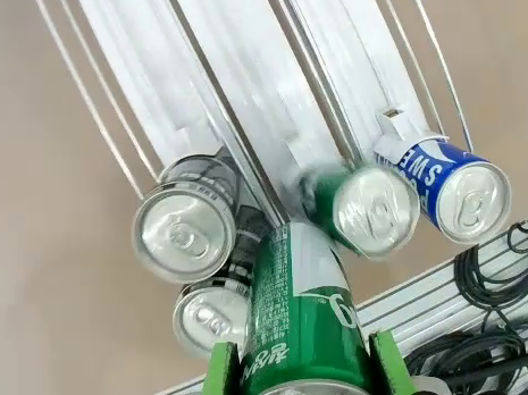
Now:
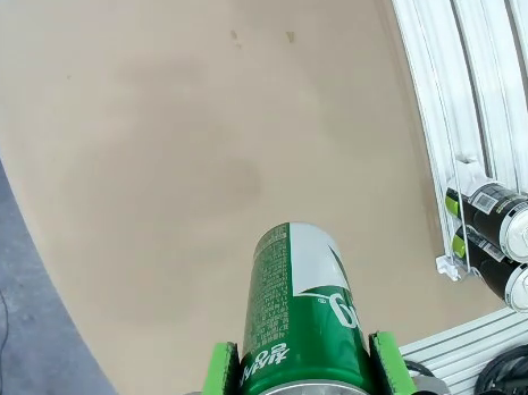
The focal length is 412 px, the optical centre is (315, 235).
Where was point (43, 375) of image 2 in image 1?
out of view
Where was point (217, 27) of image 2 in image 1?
out of view
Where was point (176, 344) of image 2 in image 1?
[2, 379]
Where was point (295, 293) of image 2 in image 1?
moved
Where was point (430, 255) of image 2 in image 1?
hidden
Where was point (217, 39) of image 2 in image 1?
out of view
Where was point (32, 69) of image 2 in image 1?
out of view
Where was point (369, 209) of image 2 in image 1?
[102, 218]
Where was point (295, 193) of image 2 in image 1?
[26, 216]
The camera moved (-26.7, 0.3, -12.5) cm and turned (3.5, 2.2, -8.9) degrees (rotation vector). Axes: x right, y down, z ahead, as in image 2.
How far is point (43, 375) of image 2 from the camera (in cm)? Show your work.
Same point in image 1: out of view, so can't triangulate
Depth ≈ 148.9 cm
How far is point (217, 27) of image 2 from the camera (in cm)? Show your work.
Same point in image 1: out of view, so can't triangulate
Depth ≈ 37.5 cm
